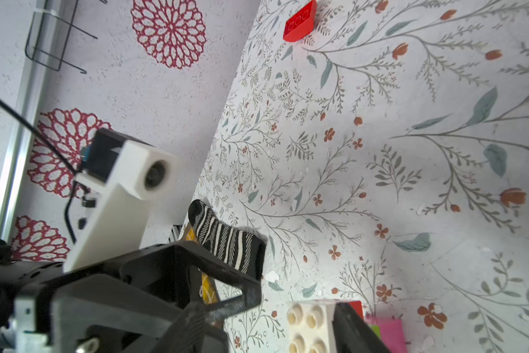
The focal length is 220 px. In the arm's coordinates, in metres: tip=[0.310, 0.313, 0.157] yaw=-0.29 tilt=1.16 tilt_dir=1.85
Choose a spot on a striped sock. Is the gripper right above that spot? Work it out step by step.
Striped sock: at (228, 242)
Spot straight below the gripper: (405, 308)
Error right in the image ~ -0.282 m
Error up in the image ~ 0.092 m
Image right, in the arm's axes = (cos(yaw), sin(yaw)) = (cos(-0.29), sin(-0.29)) = (0.958, -0.286)
Image up, in the arm's axes = (-sin(yaw), cos(yaw)) = (0.286, 0.958)
Move = error right * image right + error up * image up = -0.282 * (0.958, -0.286) + 0.092 * (0.286, 0.958) = (-0.244, 0.169) m
Target = tip + move = (0.310, 0.313) + (-0.244, 0.169) = (0.066, 0.482) m
Length of the move = sqrt((-0.244)**2 + 0.169**2) = 0.297 m
Lined up (within 0.02 m)? 0.297 >= 0.02, so no
